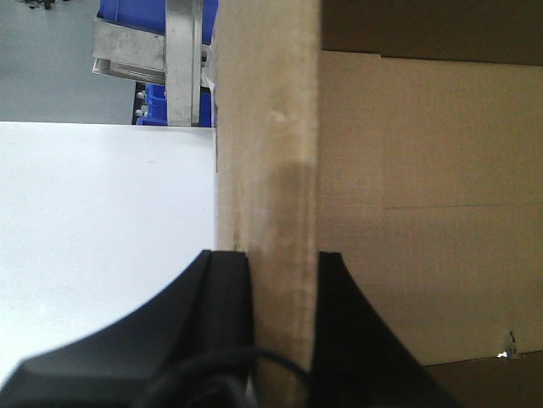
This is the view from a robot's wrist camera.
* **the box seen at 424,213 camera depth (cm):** 36
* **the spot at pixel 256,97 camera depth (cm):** 11
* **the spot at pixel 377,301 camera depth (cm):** 34
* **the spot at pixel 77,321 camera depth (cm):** 50
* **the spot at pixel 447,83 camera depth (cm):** 37
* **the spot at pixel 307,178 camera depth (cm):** 8
